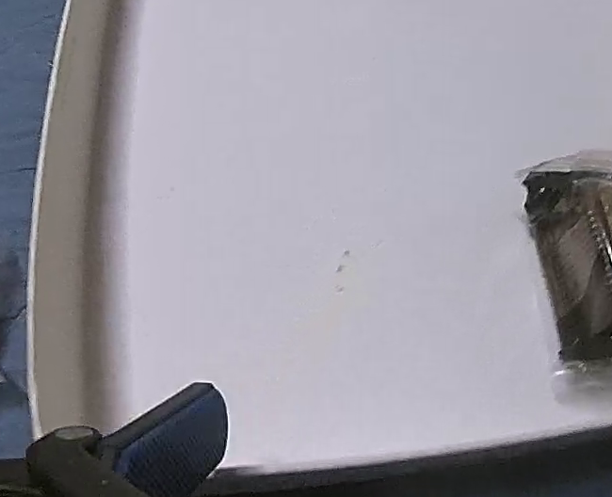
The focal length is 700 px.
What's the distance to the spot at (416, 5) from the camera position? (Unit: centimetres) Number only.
31.6
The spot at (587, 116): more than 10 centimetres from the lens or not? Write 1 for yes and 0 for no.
1
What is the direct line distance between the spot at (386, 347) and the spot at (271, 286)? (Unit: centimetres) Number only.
4.4
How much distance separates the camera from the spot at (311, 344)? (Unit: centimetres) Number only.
23.3
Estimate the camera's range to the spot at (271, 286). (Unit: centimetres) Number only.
24.1
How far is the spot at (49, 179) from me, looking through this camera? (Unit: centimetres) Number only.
20.4
